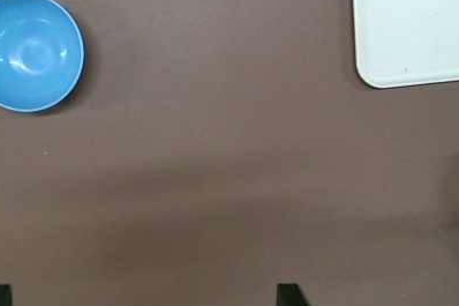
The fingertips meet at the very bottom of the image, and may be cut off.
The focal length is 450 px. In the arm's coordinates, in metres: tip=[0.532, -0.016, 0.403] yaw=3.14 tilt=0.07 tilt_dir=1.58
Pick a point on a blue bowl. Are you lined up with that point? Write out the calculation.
Blue bowl: pixel (23, 40)
Spot straight below the gripper: (166, 123)
Gap right in the image ≈ -0.169 m
Gap up in the image ≈ 0.107 m
Image right, in the arm's axes = (cos(yaw), sin(yaw)) = (cos(3.14), sin(3.14)) = (-1.000, 0.002)
Image up, in the arm's axes = (-sin(yaw), cos(yaw)) = (-0.002, -1.000)
Move = gap right × image right + gap up × image up = -0.169 × (-1.000, 0.002) + 0.107 × (-0.002, -1.000) = (0.169, -0.107) m
Target = tip + move = (0.532, -0.016) + (0.169, -0.107) = (0.701, -0.123) m
Length of the move = √(0.169² + (-0.107)²) = 0.200 m
Lined up (within 0.02 m)? 0.200 ≥ 0.02, so no
